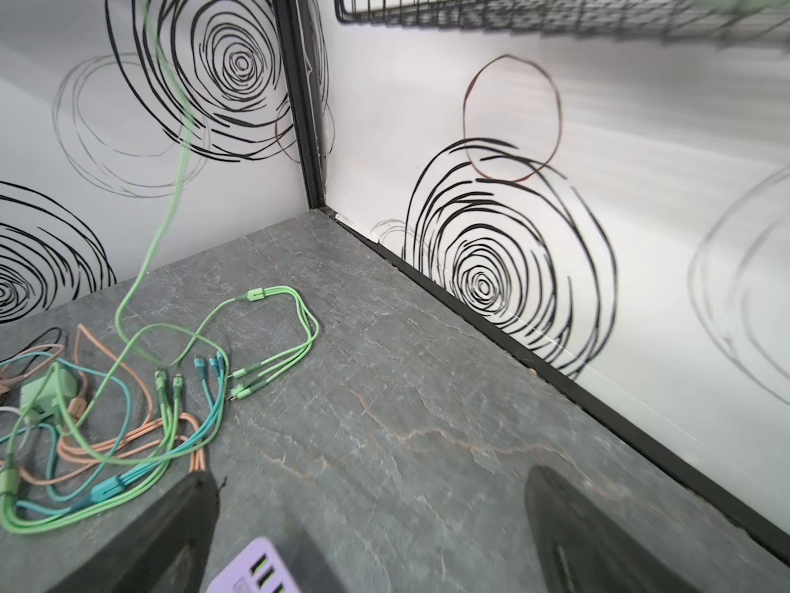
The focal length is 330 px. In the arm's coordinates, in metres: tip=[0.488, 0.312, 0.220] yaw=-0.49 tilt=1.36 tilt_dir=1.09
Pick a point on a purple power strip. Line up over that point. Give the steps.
Purple power strip: at (260, 570)
Spot straight below the gripper: below the picture
Offset right in the picture ≈ -0.080 m
Offset up in the picture ≈ 0.027 m
Picture right, in the arm's axes = (cos(yaw), sin(yaw)) = (cos(-0.49), sin(-0.49)) = (0.882, -0.471)
Picture up, in the arm's axes = (-sin(yaw), cos(yaw)) = (0.471, 0.882)
Move = offset right × picture right + offset up × picture up = -0.080 × (0.882, -0.471) + 0.027 × (0.471, 0.882) = (-0.058, 0.061) m
Target = tip + move = (0.488, 0.312) + (-0.058, 0.061) = (0.430, 0.373) m
Distance to move = √((-0.058)² + 0.061²) = 0.084 m
Lined up to begin with (within 0.02 m)? 0.084 ≥ 0.02, so no
